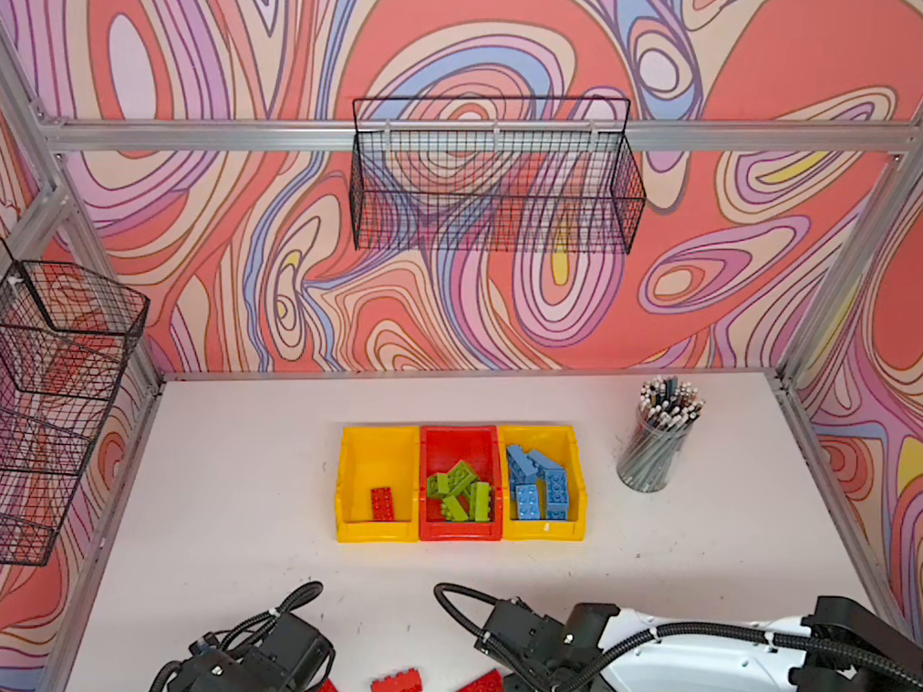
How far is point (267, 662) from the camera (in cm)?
63.9
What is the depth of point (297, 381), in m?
1.268
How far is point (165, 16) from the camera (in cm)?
83.9
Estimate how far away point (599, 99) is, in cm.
93.4
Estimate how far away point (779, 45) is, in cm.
86.6
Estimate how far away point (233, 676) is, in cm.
57.7
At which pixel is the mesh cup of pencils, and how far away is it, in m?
(668, 405), 0.953 m
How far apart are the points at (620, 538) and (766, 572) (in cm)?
21.4
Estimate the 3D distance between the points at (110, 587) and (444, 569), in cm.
48.2
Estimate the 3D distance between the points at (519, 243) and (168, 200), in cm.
55.1
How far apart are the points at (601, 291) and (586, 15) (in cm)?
43.4
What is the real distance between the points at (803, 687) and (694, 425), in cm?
56.2
